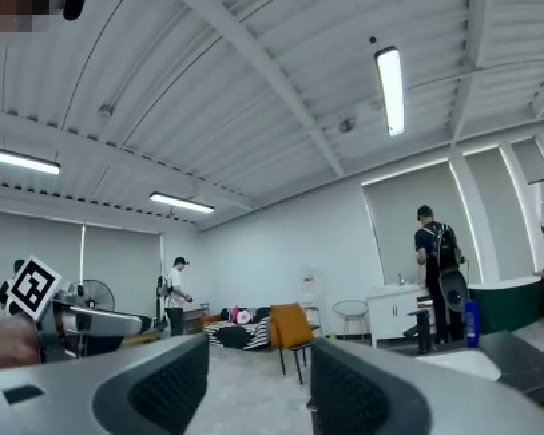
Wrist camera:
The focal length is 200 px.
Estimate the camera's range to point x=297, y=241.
Around 3.8 metres.
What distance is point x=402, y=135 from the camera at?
Its depth is about 2.8 metres.
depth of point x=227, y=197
3.7 metres from the camera.
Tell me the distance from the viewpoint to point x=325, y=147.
Somewhere near 2.6 metres.
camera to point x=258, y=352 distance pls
Roughly 3.0 metres from the viewpoint.
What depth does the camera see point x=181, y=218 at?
Depth: 4.8 metres.
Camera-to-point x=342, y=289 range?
Roughly 3.2 metres from the viewpoint.
